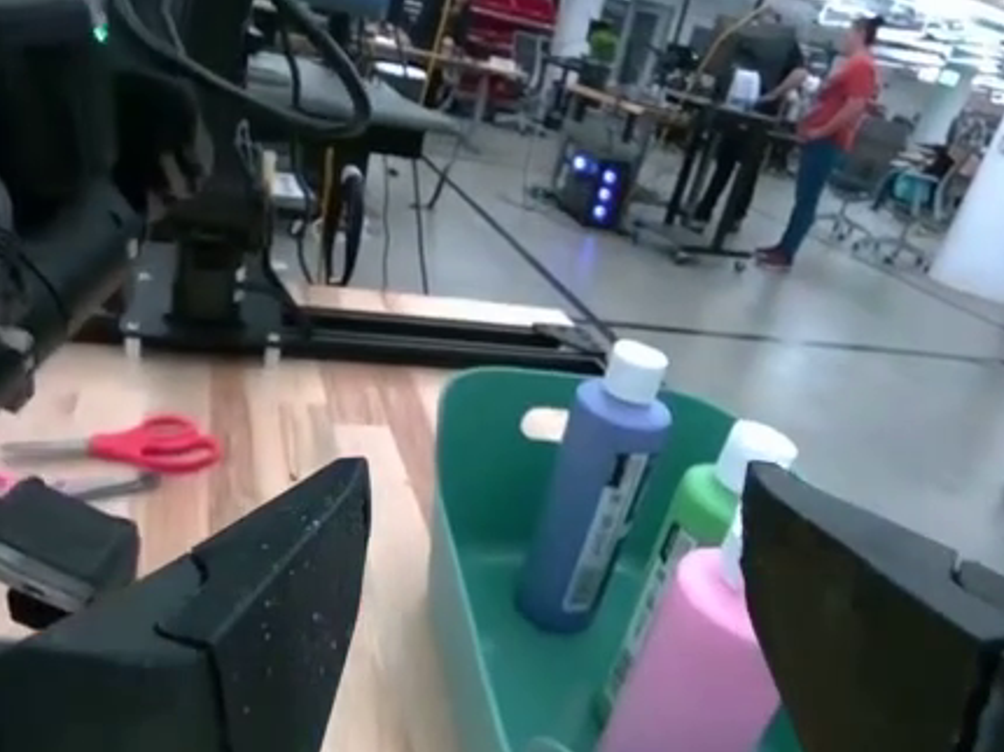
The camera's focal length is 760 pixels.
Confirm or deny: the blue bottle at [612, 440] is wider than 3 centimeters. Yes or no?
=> yes
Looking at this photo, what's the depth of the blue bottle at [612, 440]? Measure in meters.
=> It's roughly 0.367 meters from the lens.
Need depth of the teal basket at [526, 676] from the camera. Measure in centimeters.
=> It's roughly 38.8 centimeters from the lens.
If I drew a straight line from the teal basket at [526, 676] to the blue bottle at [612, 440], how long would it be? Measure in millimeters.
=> Estimated: 132 millimeters.
